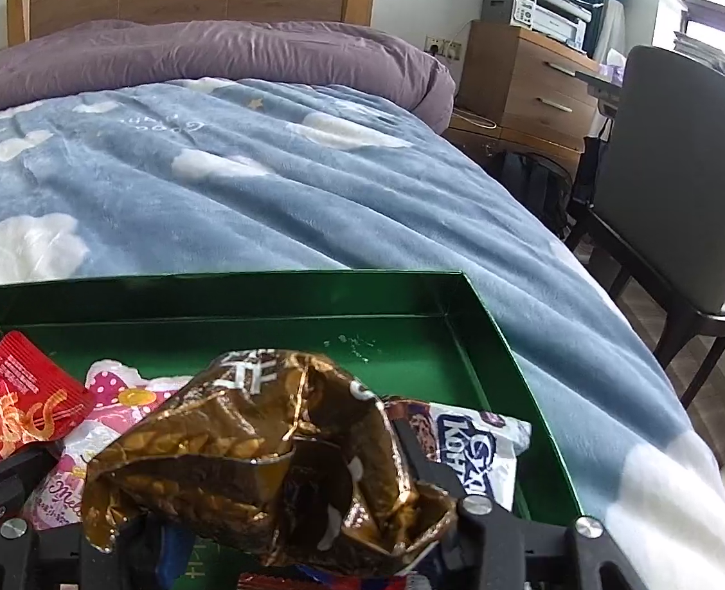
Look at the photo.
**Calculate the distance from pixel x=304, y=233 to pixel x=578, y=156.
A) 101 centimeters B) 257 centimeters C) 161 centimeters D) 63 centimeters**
C)

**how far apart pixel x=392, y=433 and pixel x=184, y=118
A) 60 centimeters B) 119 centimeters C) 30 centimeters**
A)

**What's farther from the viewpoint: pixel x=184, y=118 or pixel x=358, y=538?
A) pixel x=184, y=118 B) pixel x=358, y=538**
A)

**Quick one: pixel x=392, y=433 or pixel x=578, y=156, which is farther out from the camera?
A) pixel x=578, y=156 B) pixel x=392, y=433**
A)

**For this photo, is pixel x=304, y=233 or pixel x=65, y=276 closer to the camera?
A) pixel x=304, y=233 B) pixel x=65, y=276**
B)

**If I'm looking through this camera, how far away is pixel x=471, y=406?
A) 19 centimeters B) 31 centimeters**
A)

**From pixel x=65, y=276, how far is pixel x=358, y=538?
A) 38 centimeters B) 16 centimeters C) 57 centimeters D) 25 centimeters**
D)

